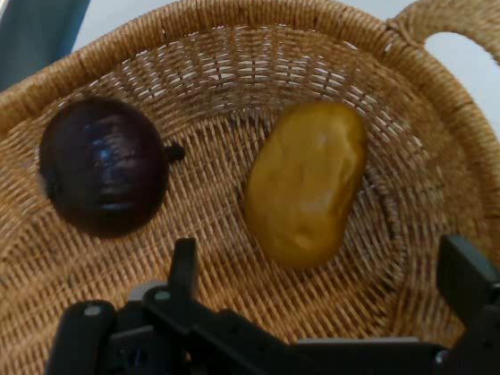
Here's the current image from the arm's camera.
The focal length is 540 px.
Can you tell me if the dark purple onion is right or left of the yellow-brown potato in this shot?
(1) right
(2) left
2
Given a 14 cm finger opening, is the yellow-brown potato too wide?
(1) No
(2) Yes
1
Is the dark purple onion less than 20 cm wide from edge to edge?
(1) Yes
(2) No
1
